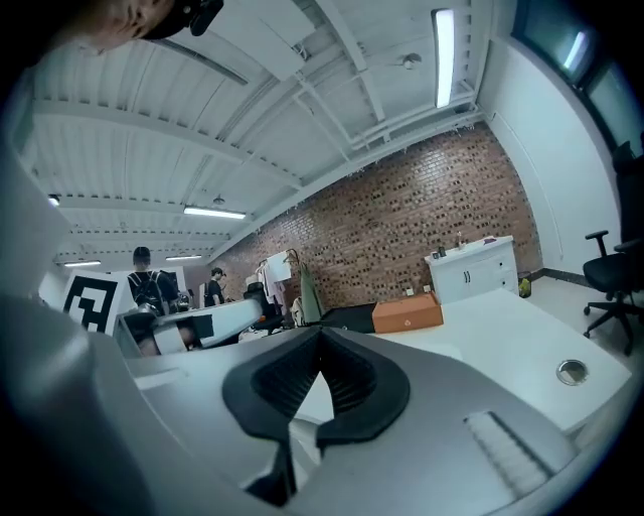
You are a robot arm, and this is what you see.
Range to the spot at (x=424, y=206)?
~71.2 inches
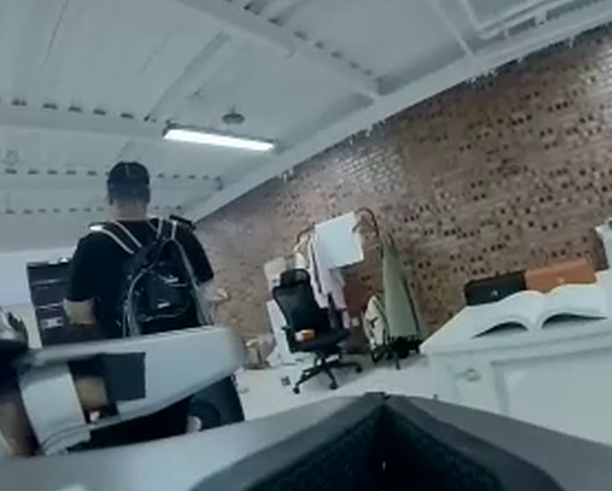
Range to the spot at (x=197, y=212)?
~231.3 inches
